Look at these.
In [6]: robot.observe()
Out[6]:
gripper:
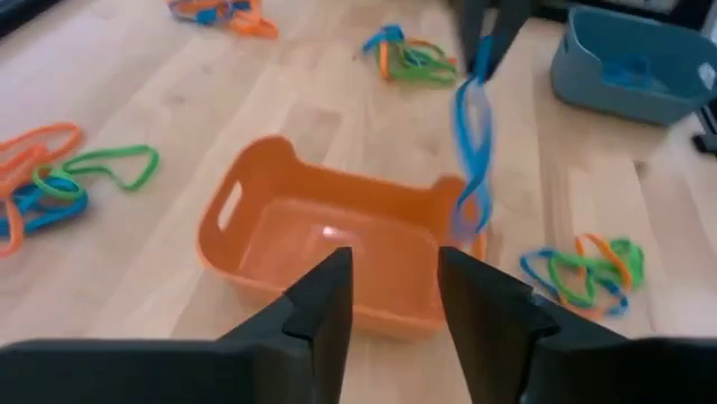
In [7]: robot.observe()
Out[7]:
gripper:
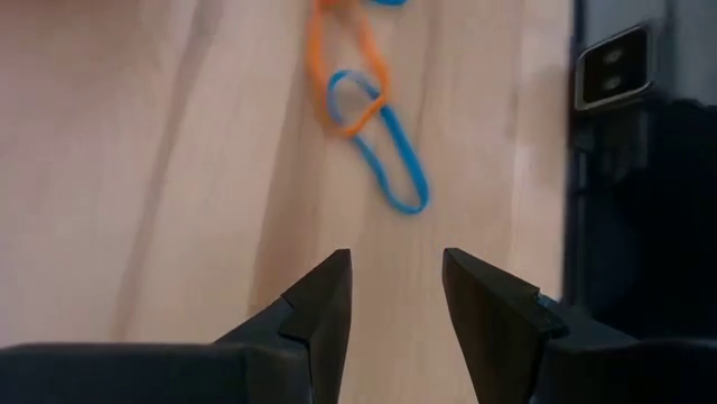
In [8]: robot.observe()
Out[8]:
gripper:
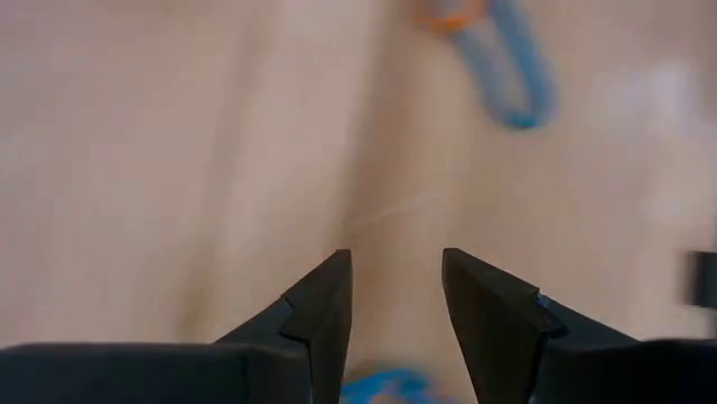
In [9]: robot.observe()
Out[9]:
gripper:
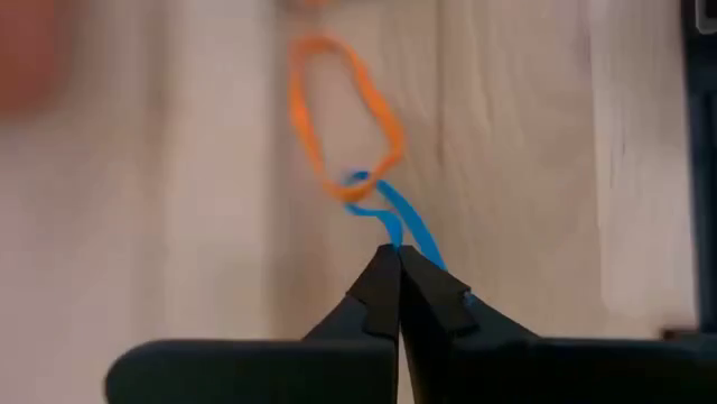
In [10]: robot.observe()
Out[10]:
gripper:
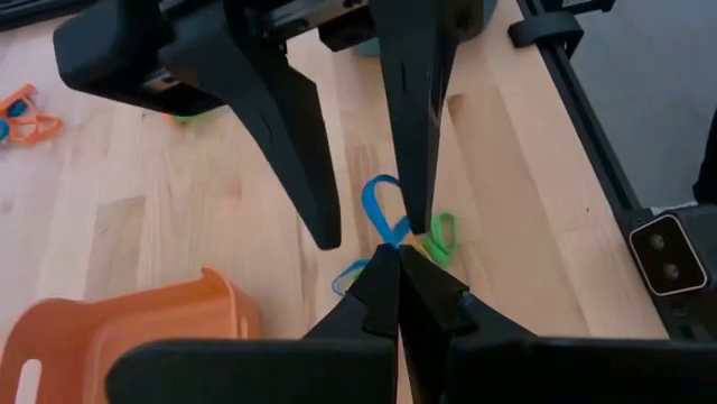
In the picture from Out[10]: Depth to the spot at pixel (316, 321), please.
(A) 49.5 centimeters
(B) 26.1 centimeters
B
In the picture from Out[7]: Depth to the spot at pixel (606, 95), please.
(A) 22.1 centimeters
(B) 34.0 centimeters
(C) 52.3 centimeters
A
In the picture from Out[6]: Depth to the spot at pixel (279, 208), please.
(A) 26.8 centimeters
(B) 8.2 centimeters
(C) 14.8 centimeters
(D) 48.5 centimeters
A
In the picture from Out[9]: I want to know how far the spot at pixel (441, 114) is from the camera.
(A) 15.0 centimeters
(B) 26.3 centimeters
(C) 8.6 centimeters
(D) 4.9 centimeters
A
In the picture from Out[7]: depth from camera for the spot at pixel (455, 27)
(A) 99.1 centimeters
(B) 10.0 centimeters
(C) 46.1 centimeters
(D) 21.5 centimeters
D
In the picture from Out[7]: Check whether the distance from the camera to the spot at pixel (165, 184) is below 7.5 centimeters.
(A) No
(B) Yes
A
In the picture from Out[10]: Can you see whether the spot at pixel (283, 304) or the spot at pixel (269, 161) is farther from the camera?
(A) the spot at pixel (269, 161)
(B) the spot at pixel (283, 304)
B
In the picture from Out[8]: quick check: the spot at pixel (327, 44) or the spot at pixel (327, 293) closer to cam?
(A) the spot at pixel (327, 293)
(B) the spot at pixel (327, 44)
A
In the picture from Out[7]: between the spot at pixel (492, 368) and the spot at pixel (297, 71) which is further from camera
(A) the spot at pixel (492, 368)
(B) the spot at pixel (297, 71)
B
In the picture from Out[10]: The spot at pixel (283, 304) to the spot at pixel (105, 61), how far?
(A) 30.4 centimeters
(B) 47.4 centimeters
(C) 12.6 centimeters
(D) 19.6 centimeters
D
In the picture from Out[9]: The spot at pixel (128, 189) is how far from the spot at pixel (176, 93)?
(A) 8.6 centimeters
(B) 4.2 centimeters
B
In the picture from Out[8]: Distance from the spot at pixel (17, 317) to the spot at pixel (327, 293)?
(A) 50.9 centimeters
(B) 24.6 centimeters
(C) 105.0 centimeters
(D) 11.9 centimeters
D
